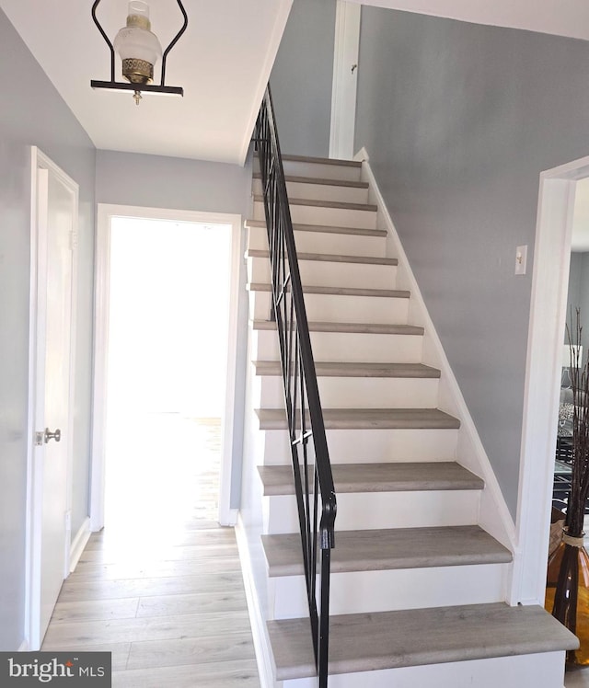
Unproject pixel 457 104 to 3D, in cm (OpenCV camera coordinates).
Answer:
(84, -123, 259)

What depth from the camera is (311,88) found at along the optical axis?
4887mm

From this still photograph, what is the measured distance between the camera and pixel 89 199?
3.06 metres

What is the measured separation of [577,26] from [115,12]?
138 centimetres

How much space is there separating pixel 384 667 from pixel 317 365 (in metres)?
1.40

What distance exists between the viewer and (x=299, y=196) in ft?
12.3

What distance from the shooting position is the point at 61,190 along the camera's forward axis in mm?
2406

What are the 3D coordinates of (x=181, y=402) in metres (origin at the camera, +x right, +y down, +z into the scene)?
(-1.57, 0.81, 7.00)

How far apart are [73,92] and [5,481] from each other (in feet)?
5.56

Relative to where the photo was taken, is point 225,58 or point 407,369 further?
point 407,369

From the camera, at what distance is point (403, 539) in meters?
2.17

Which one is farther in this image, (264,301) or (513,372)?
(264,301)

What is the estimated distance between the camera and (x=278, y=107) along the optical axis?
4867 mm

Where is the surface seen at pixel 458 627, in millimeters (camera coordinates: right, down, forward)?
(632, 1093, 1938)

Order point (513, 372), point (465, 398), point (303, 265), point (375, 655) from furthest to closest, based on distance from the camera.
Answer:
point (303, 265)
point (465, 398)
point (513, 372)
point (375, 655)

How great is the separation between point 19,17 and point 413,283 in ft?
7.49

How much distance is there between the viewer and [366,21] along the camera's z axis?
4.12m

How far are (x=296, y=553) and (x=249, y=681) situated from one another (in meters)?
0.65

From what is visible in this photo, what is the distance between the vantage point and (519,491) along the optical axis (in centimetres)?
207

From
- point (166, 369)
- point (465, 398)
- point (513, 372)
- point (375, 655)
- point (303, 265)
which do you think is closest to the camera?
point (375, 655)

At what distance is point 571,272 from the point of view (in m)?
8.02

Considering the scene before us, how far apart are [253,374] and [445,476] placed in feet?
3.55
